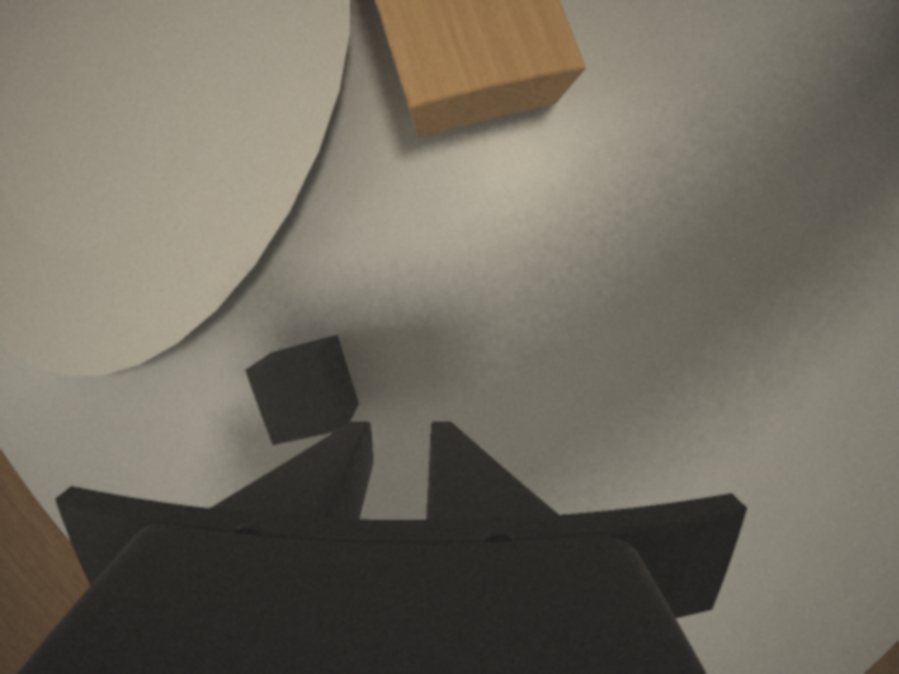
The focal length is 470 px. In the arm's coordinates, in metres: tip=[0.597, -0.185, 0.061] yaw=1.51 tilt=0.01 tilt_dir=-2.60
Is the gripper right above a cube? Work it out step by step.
Cube: pixel (304, 391)
Going straight down, the gripper lands at: (415, 375)
Gap right in the image ~ -0.034 m
Gap up in the image ~ 0.003 m
Image right, in the arm's axes = (cos(yaw), sin(yaw)) = (cos(1.51), sin(1.51)) = (0.061, 0.998)
Image up, in the arm's axes = (-sin(yaw), cos(yaw)) = (-0.998, 0.061)
Move = gap right * image right + gap up * image up = -0.034 * (0.061, 0.998) + 0.003 * (-0.998, 0.061) = (-0.005, -0.034) m
New position = tip + move = (0.597, -0.185) + (-0.005, -0.034) = (0.592, -0.219) m
Distance to move = sqrt((-0.005)**2 + (-0.034)**2) = 0.034 m
Lined up (within 0.02 m)? 0.034 >= 0.02, so no
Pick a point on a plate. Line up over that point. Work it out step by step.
Plate: pixel (149, 163)
Going straight down, the gripper lands at: (415, 375)
Gap right in the image ~ -0.105 m
Gap up in the image ~ 0.086 m
Image right, in the arm's axes = (cos(yaw), sin(yaw)) = (cos(1.51), sin(1.51)) = (0.061, 0.998)
Image up, in the arm's axes = (-sin(yaw), cos(yaw)) = (-0.998, 0.061)
Move = gap right * image right + gap up * image up = -0.105 * (0.061, 0.998) + 0.086 * (-0.998, 0.061) = (-0.092, -0.100) m
New position = tip + move = (0.597, -0.185) + (-0.092, -0.100) = (0.505, -0.285) m
Distance to move = sqrt((-0.092)**2 + (-0.100)**2) = 0.136 m
Lined up before moving (within 0.02 m)? 0.136 >= 0.02, so no
